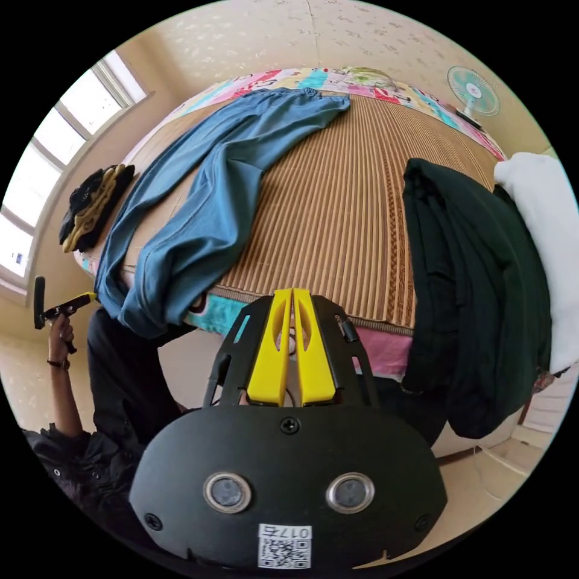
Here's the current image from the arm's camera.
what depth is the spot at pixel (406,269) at 14.6 cm.
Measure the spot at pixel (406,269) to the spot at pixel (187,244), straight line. 23.5 cm.
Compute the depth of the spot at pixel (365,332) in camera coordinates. 14.7 cm.
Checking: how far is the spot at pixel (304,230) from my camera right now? 17.5 cm.
